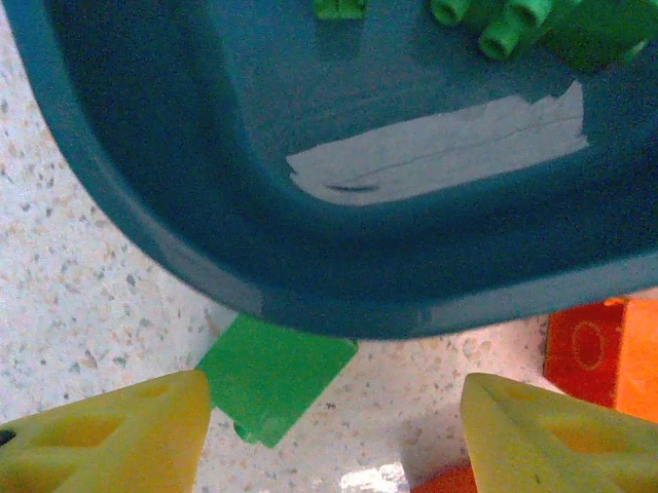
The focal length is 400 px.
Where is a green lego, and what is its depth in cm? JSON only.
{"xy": [265, 370], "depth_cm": 10.9}
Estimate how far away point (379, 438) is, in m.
0.13
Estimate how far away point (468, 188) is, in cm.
11.6
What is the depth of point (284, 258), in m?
0.07
